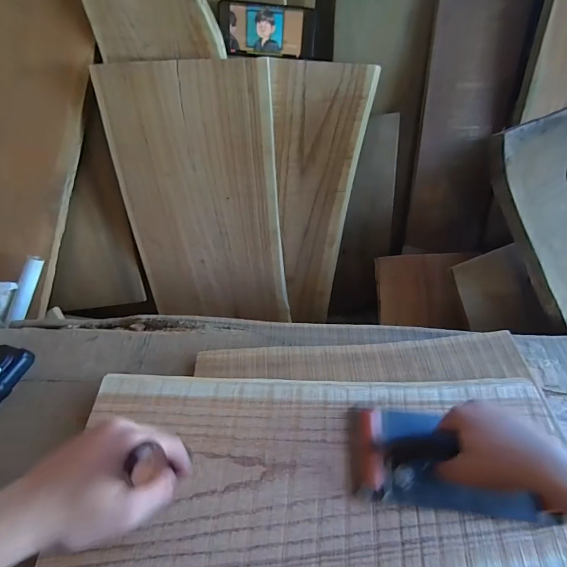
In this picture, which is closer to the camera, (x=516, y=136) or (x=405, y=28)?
(x=516, y=136)

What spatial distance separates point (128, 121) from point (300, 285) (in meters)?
0.444

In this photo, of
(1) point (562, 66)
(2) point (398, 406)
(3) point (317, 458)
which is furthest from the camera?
(1) point (562, 66)

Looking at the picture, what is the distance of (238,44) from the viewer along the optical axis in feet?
1.898

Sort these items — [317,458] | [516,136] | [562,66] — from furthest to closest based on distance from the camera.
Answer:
[562,66] → [516,136] → [317,458]

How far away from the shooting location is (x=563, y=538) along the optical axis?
13.59 inches

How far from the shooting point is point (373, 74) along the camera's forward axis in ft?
1.949

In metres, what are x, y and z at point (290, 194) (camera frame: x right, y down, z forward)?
(0.014, -0.176, 0.667)

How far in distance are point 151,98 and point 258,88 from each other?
17.9cm

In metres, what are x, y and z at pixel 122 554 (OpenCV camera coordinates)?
(-0.151, 0.254, 0.313)

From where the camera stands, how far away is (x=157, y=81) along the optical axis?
553mm

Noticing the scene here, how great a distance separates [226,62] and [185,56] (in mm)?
87

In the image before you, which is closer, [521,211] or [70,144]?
[521,211]

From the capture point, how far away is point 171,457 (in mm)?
280

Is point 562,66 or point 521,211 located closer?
point 521,211

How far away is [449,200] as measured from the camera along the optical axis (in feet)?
2.366

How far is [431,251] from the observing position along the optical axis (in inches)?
29.46

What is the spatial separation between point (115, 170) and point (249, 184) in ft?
0.799

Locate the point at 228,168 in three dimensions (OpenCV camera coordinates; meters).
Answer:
(-0.099, -0.207, 0.608)

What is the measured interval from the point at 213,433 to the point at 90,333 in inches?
9.88

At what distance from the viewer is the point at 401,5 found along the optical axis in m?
0.585

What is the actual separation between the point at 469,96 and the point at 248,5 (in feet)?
1.396

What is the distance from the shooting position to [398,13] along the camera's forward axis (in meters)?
0.591
